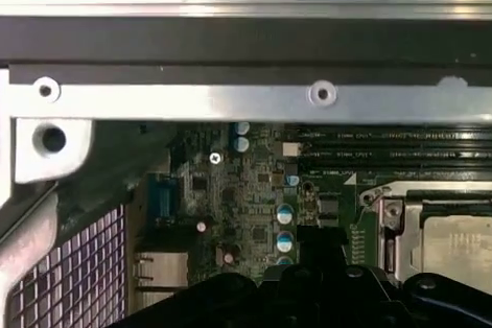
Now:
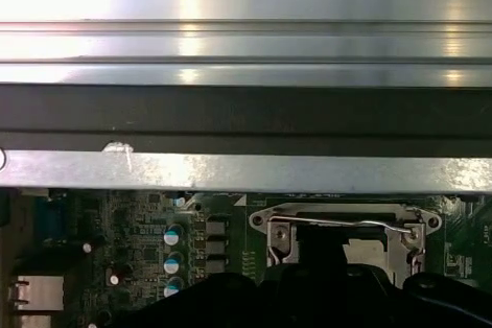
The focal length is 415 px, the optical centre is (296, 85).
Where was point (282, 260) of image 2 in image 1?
[395, 239]
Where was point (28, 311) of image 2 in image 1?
[152, 288]
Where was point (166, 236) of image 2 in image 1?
[280, 215]
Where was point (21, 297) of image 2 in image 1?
[146, 273]
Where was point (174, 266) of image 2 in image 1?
[288, 245]
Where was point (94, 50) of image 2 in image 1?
hidden
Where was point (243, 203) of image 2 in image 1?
[354, 181]
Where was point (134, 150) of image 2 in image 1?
[468, 85]
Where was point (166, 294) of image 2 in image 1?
hidden
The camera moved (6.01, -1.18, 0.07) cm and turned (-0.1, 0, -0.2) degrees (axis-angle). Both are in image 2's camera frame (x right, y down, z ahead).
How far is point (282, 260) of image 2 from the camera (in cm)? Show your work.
In image 1: (395, 239)
Lens distortion: small
Without the rotation = (395, 239) rotated by (0.1, 0, 0.2) degrees = (394, 239)
Shift in x = 394 - 282 = 112 px
Pixels from centre = 394 - 296 = 98 px
Depth = (focal length * move right - pixels from centre * move ahead) / shift = (415 * 6.01 - 98 * 0.07) / 112 = (2494.15 - 6.86) / 112 = 2487.29 / 112 = 22.2 cm
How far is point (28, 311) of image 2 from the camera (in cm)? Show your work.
In image 1: (152, 288)
Lens distortion: small
Without the rotation = (152, 288) rotated by (0.1, 0, 0.2) degrees = (151, 287)
Shift in x = 151 - 28 = 123 px
Pixels from centre = 151 - 296 = -145 px
Depth = (focal length * move right - pixels from centre * move ahead) / shift = (415 * 6.01 - (-145) * 0.07) / 123 = (2494.15 - (-10.15)) / 123 = 2504.3 / 123 = 20.4 cm
